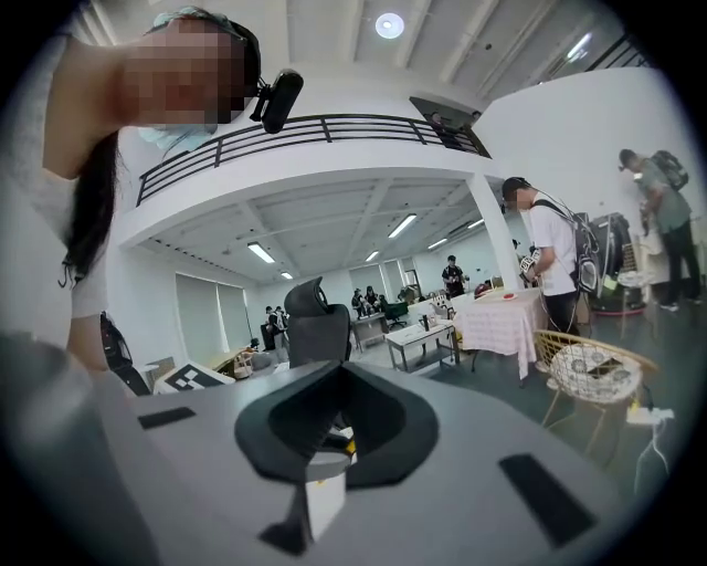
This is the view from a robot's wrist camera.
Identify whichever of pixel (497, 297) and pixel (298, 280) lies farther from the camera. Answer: pixel (298, 280)
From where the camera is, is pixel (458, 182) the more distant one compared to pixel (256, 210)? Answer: yes
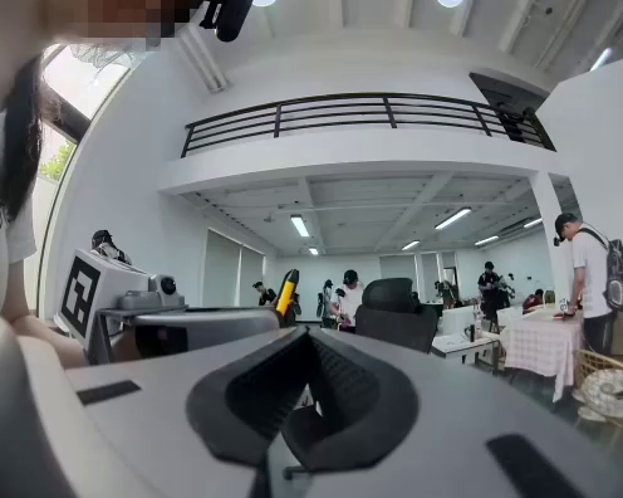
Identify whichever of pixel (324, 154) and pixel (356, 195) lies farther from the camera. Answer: pixel (356, 195)
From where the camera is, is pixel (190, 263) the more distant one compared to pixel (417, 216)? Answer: no
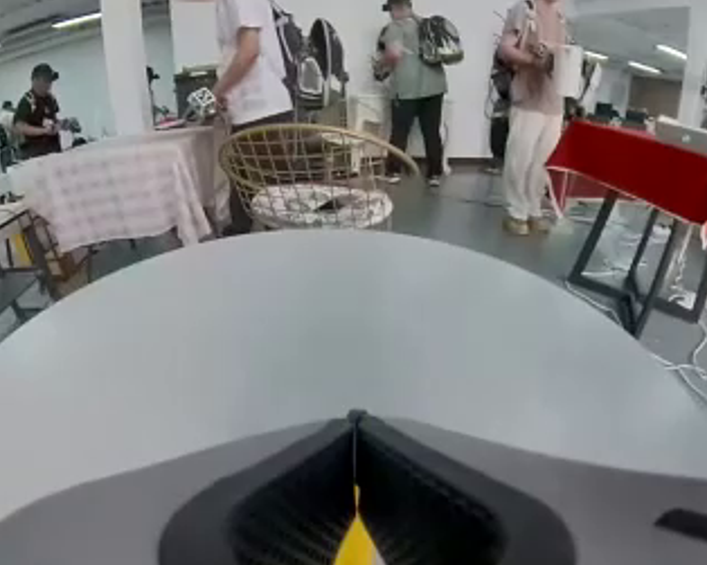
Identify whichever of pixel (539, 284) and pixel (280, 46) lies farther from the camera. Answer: pixel (280, 46)
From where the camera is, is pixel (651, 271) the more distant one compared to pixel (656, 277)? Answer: yes
